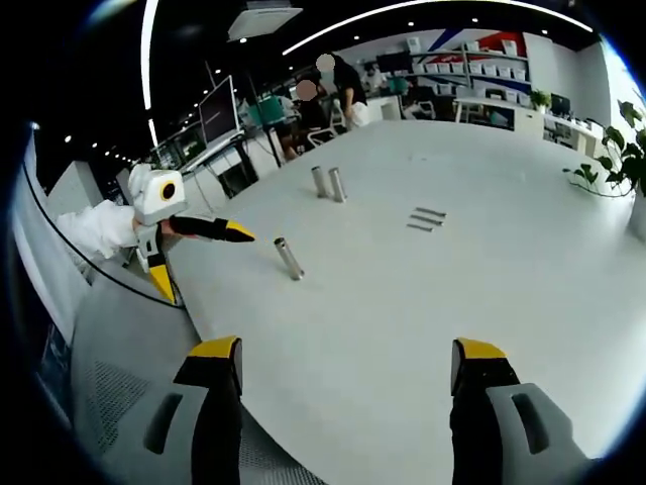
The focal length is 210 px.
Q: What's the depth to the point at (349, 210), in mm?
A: Close to 369 millimeters.
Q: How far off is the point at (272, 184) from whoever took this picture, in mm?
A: Approximately 593 millimeters.
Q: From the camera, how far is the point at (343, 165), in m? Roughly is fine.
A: About 0.56 meters.
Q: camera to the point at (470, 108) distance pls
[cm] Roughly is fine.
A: 303 centimeters or so.
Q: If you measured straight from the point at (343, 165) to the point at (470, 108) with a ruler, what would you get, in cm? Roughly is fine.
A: Somewhere around 450 centimeters.
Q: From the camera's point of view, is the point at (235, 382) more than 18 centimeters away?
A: No.
